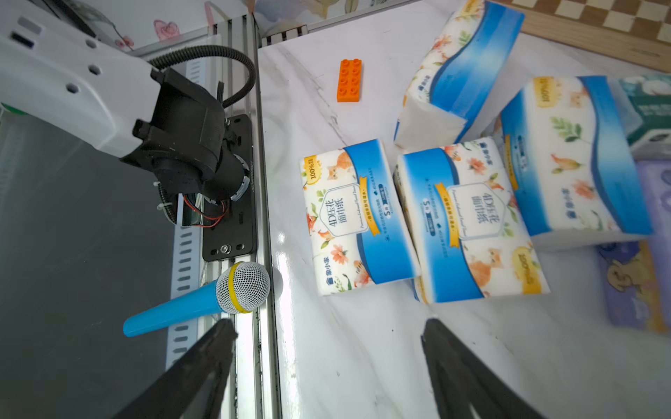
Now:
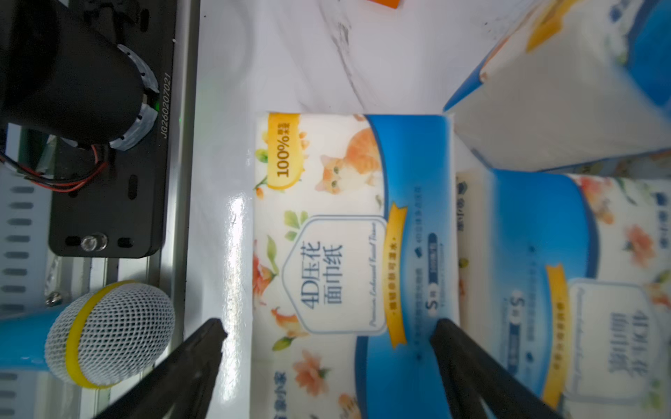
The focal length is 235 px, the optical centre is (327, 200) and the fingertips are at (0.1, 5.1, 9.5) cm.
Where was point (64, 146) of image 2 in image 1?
[208, 204]
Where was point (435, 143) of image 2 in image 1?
[374, 149]
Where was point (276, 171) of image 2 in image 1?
[310, 177]
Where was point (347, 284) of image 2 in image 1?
[347, 213]
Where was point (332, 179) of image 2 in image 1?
[333, 174]
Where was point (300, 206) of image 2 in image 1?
[322, 187]
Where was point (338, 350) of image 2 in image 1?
[349, 241]
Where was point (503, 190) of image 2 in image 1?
[409, 160]
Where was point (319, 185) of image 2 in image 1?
[328, 177]
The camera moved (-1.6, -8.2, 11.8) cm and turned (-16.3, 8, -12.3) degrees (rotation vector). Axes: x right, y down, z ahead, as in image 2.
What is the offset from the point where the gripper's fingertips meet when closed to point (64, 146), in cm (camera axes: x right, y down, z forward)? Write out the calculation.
Match in image 1: (208, 204)
Lens distortion: small
Without the rotation = (208, 204) rotated by (16.3, -8, 12.3) degrees = (165, 99)
Shift in x = 165 - 64 = 101 px
Pixels from centre = 165 - 327 = -162 px
Depth = (focal length * move right - pixels from centre * move ahead) / shift = (235 * (-1.6) - (-162) * 11.8) / 101 = (-376 - (-1911.6)) / 101 = 1535.6 / 101 = 15.2 cm
Right of the camera: about -17.1 cm
Down from the camera: about -3.2 cm
Offset = (right, down, depth) - fingertips = (-17.1, -3.2, 15.2) - (0.1, 5.1, 9.5) = (-17.2, -8.3, 5.7) cm
Between the fingers? no
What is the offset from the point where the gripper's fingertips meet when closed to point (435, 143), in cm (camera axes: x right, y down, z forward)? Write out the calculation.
Match in image 1: (374, 149)
Lens distortion: small
Without the rotation = (374, 149) rotated by (16.3, -8, 12.3) degrees = (362, 84)
Shift in x = 362 - 435 = -73 px
Pixels from centre = 362 - 327 = 35 px
Depth = (focal length * move right - pixels from centre * move ahead) / shift = (235 * (-1.6) - 35 * 11.8) / (-73) = (-376 - 413) / (-73) = -789 / (-73) = 10.8 cm
Right of the camera = (x - centre x) * depth / focal length = (435 - 327) * 10.8 / 235 = 5.0 cm
Down from the camera = (y - centre y) * depth / focal length = (143 - 200) * 10.8 / 235 = -2.6 cm
Offset = (right, down, depth) - fingertips = (5.0, -2.6, 10.8) - (0.1, 5.1, 9.5) = (4.9, -7.7, 1.3) cm
Between the fingers? no
